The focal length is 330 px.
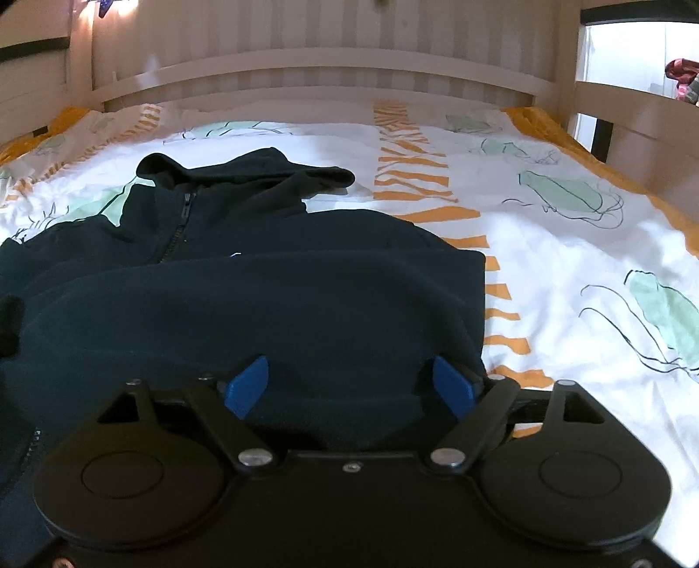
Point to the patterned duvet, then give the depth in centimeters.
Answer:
(568, 245), 22.9 centimeters

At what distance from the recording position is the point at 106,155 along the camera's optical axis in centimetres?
60.9

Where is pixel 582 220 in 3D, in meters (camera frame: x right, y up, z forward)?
(0.268, 0.074, 0.300)

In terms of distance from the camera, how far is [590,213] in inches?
12.43

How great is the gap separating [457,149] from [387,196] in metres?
0.303

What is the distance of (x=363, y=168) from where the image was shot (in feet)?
1.337

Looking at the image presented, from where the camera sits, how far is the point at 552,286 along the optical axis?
7.73 inches

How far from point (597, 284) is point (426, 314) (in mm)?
155

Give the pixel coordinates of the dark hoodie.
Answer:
[245,280]

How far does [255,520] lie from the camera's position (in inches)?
1.57

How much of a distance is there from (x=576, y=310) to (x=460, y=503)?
0.185m

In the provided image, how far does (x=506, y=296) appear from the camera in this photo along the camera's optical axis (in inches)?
7.71

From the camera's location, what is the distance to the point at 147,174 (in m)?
0.297

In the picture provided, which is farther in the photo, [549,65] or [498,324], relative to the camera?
[549,65]

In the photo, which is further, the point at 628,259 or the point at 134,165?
the point at 134,165

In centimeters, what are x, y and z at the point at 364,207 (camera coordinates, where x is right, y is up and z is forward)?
(1.3, 7.0, 29.2)

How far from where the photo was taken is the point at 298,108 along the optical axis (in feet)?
2.621

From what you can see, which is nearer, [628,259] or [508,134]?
[628,259]

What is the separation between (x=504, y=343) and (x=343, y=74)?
104.5cm
